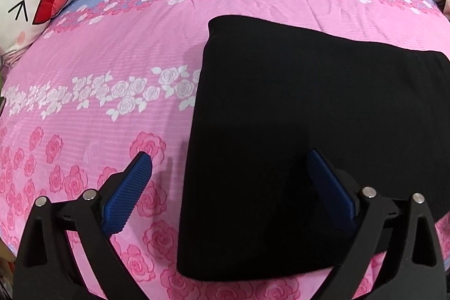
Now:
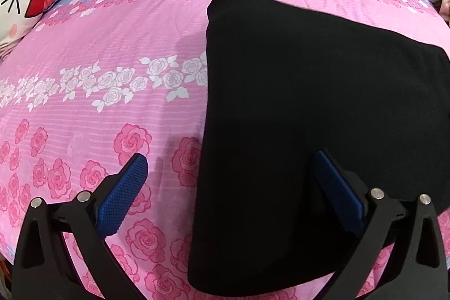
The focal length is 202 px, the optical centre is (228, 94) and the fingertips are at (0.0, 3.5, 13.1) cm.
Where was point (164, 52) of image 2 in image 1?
[174, 61]
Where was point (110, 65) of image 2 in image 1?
[122, 75]
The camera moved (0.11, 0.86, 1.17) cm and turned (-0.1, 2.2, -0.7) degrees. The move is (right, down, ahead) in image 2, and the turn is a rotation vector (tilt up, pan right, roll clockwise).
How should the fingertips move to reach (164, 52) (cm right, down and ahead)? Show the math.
Same point in image 1: (174, 61)
Lens distortion: small
With the camera's turn undone = (174, 61) rotated by (0.1, -2.2, 0.7) degrees = (166, 60)
Disparity in y = 60 − 52 = 8 px, too small to triangulate
Depth by eye ≈ 22.8 cm
Right of the camera ≈ -7.6 cm
Down from the camera ≈ -5.1 cm
Offset = (right, down, depth) − fingertips = (-7.6, -5.1, 22.8) − (0.0, 3.5, 13.1) = (-7.6, -8.6, 9.7) cm
Between the fingers? no
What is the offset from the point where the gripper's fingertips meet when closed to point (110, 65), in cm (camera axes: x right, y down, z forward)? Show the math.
Same point in image 1: (122, 75)
Lens distortion: too large to triangulate
Depth by eye ≈ 22.2 cm
Right of the camera ≈ -14.8 cm
Down from the camera ≈ -3.7 cm
Offset = (right, down, depth) − fingertips = (-14.8, -3.7, 22.2) − (0.0, 3.5, 13.1) = (-14.8, -7.2, 9.1) cm
Between the fingers? no
